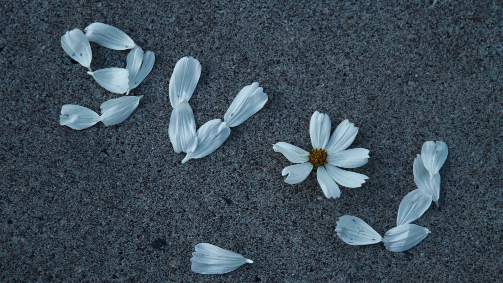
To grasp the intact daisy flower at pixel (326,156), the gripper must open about 7 cm.
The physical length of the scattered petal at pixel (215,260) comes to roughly 4 cm.
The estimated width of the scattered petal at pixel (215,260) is 2 cm.
